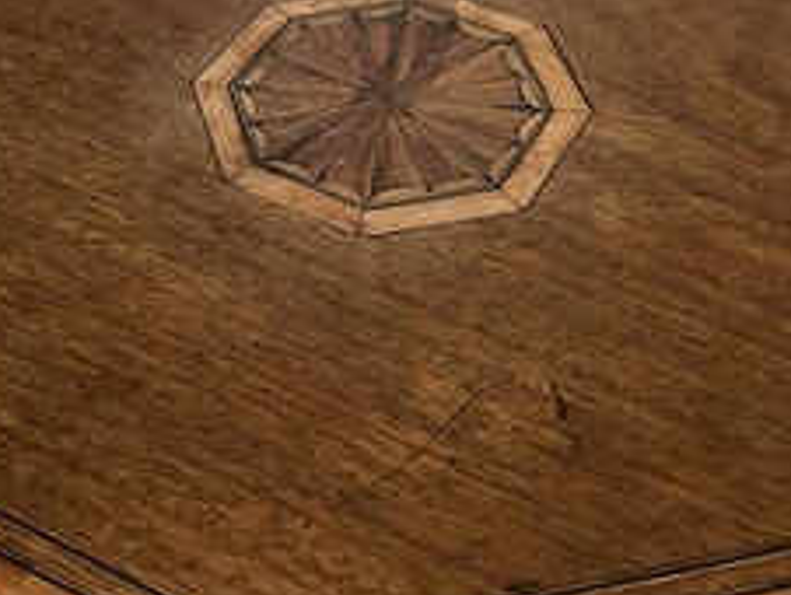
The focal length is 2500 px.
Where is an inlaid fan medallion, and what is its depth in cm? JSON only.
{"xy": [390, 106], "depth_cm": 78.0}
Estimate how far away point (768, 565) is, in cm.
66.8
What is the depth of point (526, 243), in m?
0.74
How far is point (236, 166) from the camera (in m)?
0.76
